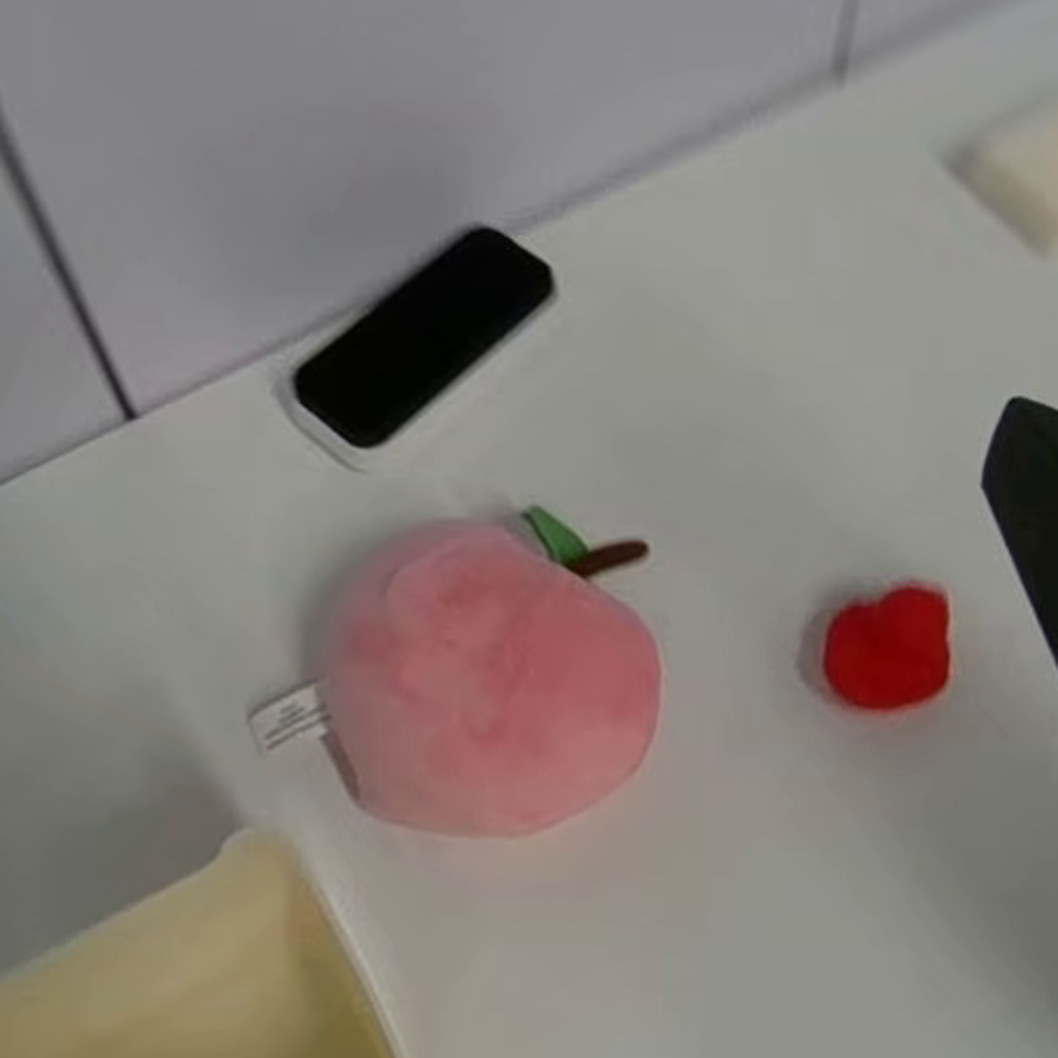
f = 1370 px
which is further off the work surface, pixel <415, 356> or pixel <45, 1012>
pixel <45, 1012>
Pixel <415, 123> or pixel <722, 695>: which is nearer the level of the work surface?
pixel <722, 695>
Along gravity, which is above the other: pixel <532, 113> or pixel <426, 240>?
pixel <532, 113>
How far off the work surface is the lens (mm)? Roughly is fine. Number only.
503
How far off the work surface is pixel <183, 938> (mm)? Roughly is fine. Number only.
97
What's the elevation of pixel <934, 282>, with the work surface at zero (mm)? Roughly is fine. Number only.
0
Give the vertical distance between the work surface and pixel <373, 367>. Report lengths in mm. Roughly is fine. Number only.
20
